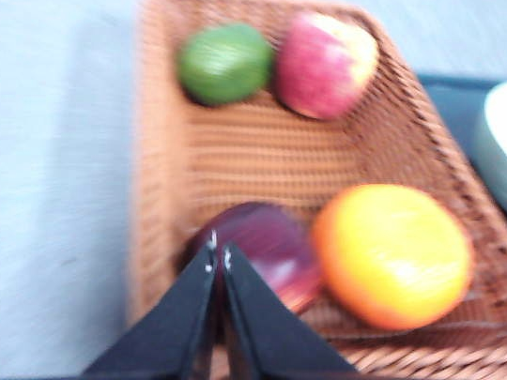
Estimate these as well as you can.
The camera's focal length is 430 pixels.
If they were matching objects, which would take up fewer pixels in this wrist-camera shot, the dark maroon plum-like fruit seen at (262, 229) or the apple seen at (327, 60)? Return JSON.
=> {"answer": "the apple"}
Suppose a radar at the camera lens pinged once. Would the echo off the dark maroon plum-like fruit seen at (262, 229) arrive after the echo off the apple? Return JSON.
=> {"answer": "no"}
